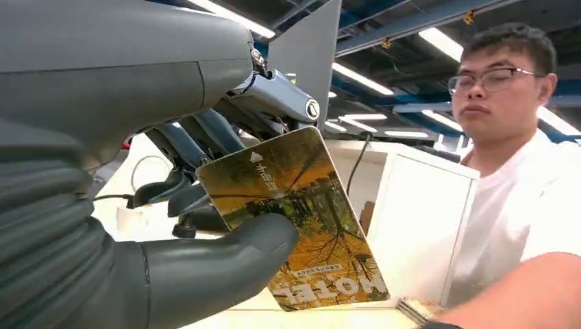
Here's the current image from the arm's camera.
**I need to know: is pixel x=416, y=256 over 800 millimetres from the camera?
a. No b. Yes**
a.

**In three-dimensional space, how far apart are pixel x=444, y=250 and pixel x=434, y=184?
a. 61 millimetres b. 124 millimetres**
b.

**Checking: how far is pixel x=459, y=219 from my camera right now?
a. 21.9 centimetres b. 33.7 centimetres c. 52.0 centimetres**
c.

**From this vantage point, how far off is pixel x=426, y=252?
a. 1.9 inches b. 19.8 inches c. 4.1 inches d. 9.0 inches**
b.

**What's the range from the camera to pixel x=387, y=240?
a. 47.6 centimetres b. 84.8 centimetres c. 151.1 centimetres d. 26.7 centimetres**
a.

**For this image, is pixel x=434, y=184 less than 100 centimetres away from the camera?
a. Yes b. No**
a.

